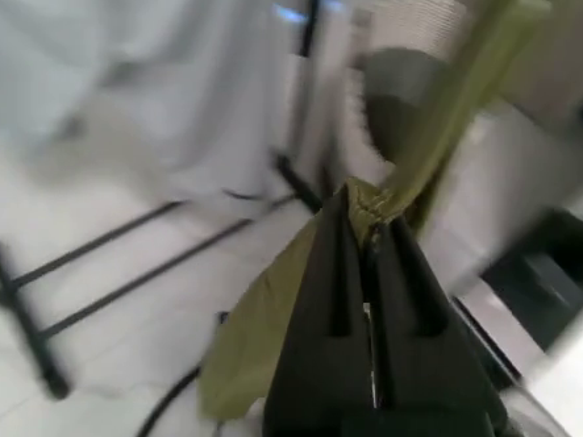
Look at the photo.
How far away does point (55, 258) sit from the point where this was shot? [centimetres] 104.4 centimetres
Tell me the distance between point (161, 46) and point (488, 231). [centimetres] 103.1 centimetres
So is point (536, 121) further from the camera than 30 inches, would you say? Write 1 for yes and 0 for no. 1
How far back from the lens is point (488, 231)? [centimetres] 121.7 centimetres
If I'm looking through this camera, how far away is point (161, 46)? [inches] 21.5 inches
